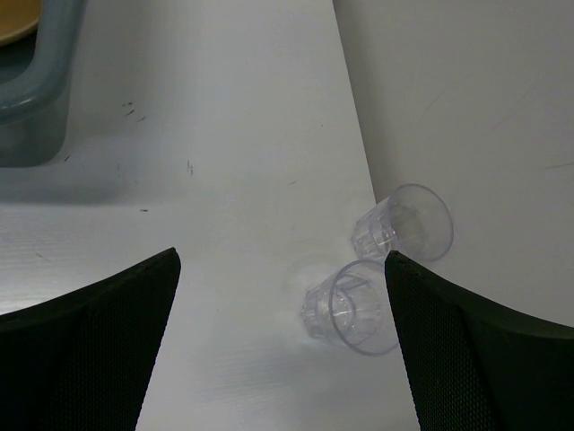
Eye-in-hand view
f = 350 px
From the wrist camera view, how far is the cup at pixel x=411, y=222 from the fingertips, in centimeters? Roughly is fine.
30 centimeters.

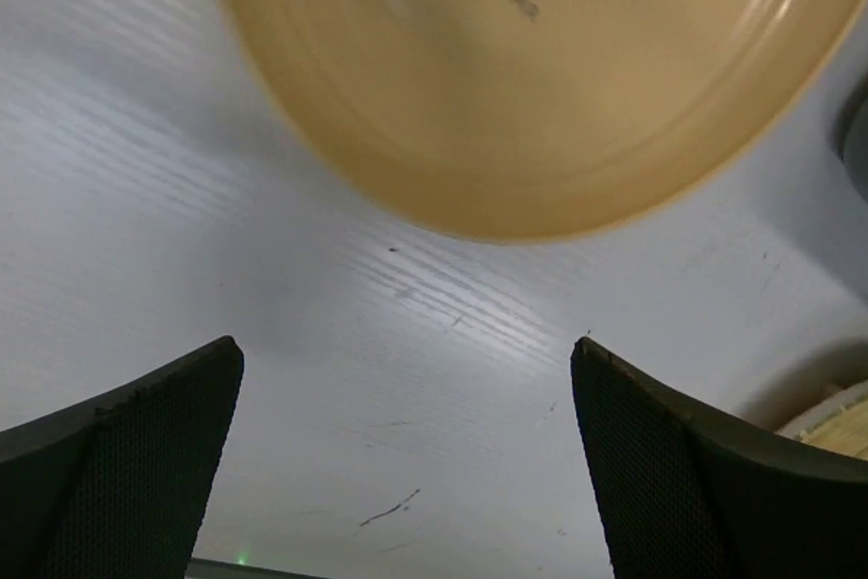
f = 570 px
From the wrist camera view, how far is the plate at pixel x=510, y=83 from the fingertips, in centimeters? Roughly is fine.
10 centimeters.

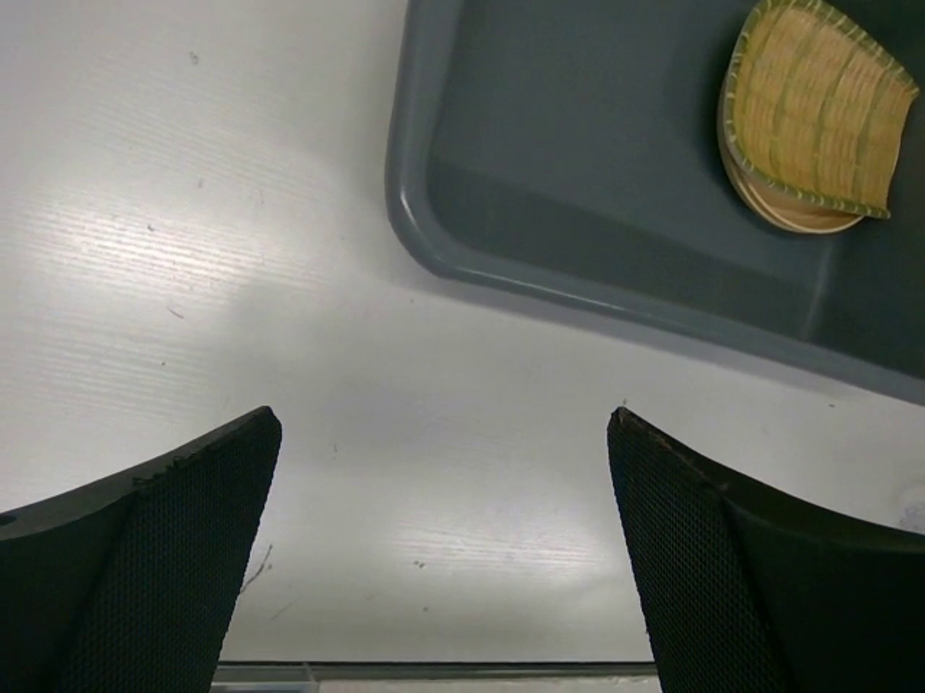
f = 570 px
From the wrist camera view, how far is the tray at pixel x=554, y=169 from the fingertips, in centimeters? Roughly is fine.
36 centimeters.

